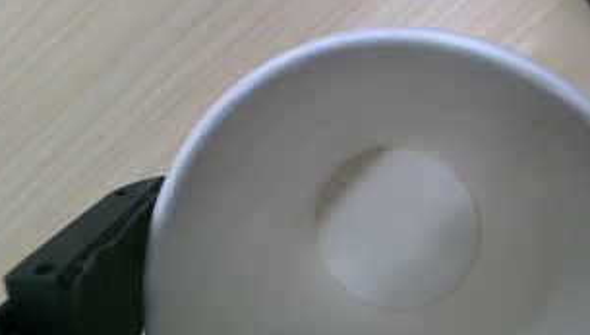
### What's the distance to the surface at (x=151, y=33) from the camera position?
about 18.5 cm

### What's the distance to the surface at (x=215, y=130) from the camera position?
about 7.1 cm

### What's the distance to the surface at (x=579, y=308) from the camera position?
about 6.8 cm

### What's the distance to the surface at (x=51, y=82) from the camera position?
about 19.2 cm

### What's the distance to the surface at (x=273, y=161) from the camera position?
about 9.0 cm

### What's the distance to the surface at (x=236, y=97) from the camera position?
about 6.8 cm

